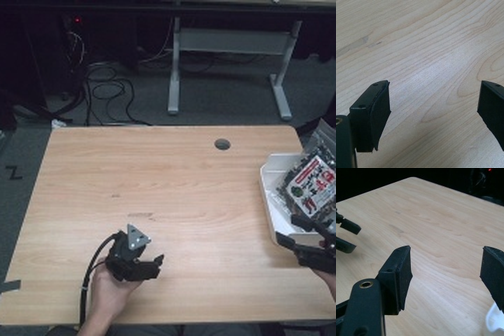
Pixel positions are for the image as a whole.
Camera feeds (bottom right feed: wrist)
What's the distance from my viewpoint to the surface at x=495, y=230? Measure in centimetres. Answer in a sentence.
In this image, the depth of the surface at x=495, y=230 is roughly 41.7 cm.

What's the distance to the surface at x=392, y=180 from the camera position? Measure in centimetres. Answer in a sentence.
The camera is separated from the surface at x=392, y=180 by 137.9 cm.

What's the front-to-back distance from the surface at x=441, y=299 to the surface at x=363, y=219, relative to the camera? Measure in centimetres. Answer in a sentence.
The difference in camera distance, the surface at x=363, y=219 minus the surface at x=441, y=299, is 22.0 cm.

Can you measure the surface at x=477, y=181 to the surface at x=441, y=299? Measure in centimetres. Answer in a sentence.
The distance of the surface at x=477, y=181 from the surface at x=441, y=299 is about 188.9 cm.

